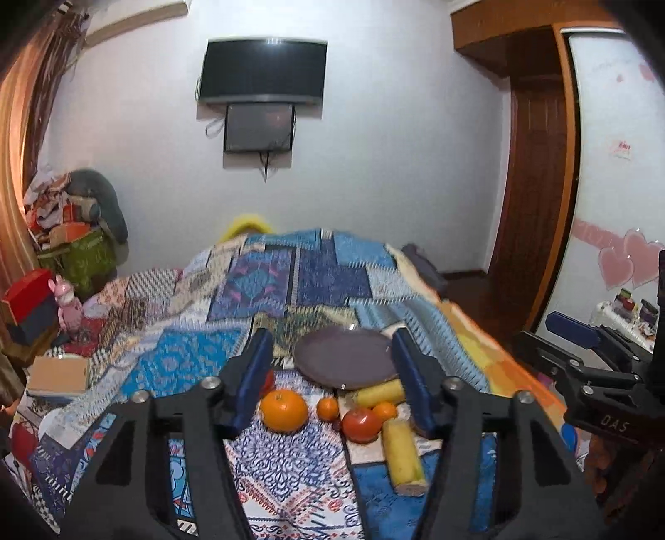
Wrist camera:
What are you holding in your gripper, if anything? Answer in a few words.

Nothing visibly held

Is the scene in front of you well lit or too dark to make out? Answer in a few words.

Well lit

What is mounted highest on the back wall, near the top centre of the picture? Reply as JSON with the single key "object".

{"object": "flat-screen TV"}

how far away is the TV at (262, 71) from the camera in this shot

Approx. 109.6 cm.

